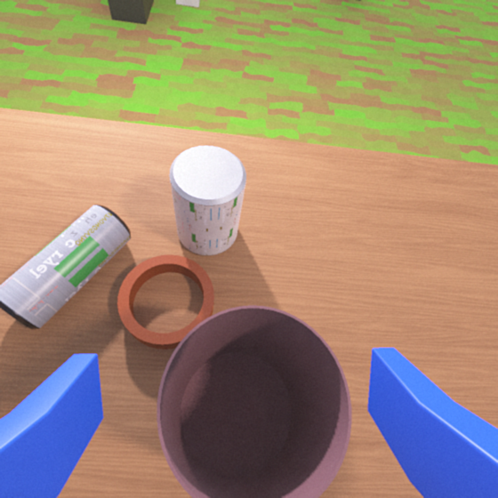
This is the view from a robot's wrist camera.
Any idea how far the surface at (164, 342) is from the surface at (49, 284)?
12.1 centimetres

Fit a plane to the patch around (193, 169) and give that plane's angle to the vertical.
90°

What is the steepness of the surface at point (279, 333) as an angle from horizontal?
89°

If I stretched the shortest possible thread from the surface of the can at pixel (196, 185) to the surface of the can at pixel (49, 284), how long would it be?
5.1 centimetres

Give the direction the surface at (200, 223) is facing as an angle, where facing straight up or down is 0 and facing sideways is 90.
90°

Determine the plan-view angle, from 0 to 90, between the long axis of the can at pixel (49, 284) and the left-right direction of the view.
57°

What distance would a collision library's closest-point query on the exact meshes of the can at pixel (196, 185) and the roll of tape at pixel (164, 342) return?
1.8 centimetres

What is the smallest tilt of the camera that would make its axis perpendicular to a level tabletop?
29°

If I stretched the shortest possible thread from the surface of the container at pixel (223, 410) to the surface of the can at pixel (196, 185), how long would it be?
11.1 centimetres

